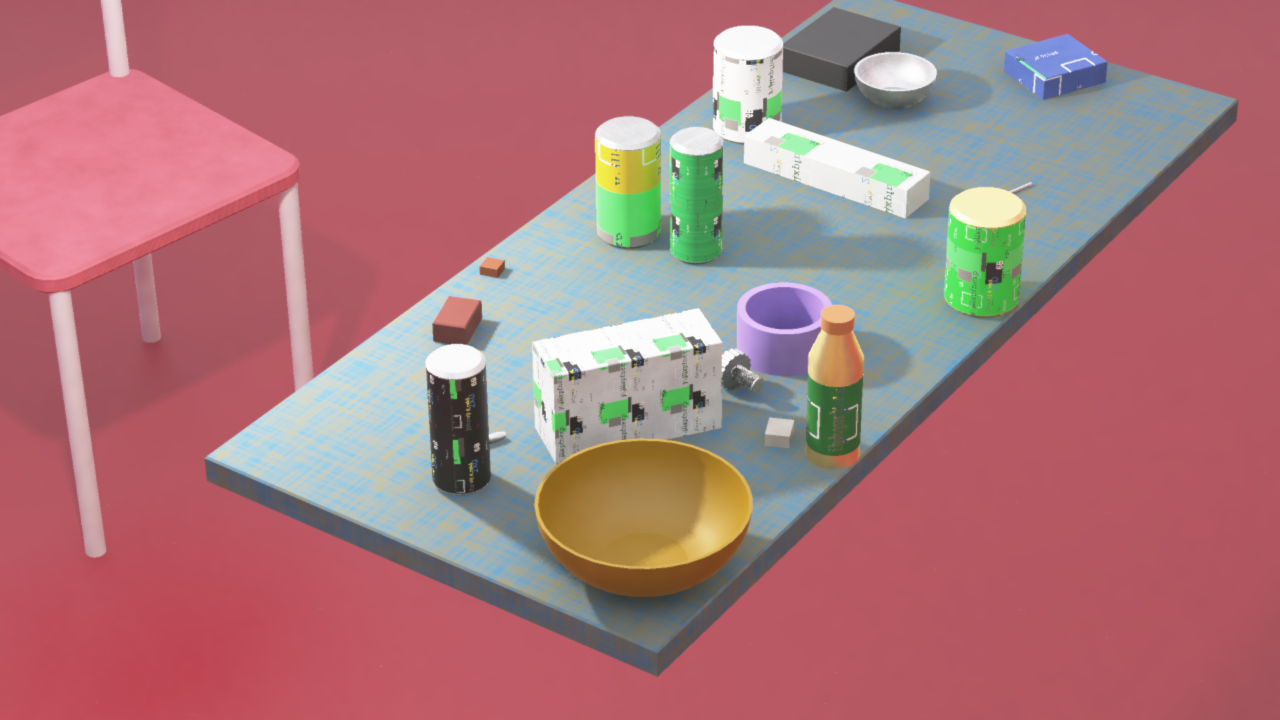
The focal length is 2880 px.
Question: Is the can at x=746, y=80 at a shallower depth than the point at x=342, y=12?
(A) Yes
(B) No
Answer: (A)

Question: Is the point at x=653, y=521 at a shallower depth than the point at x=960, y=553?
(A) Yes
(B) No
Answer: (A)

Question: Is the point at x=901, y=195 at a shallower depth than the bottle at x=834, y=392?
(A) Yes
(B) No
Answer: (B)

